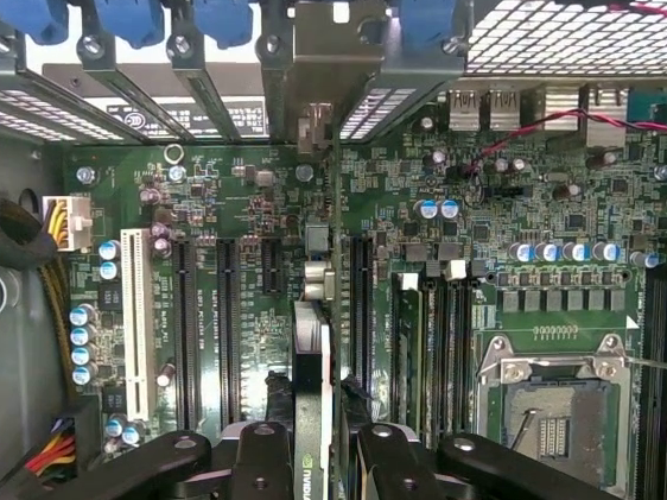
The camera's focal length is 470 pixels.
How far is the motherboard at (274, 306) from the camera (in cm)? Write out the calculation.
Real size ≈ 27.4 cm
Opposite edges: (72, 301), (647, 316)
Size in pixels = √((647 - 72)² + (316 - 301)²) = 575 px
Distance = focal length × real size / size in pixels = 470 × 27.4 / 575 = 22.4 cm
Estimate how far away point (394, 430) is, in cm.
10.7
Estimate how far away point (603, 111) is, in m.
0.187
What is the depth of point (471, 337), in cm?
22.2
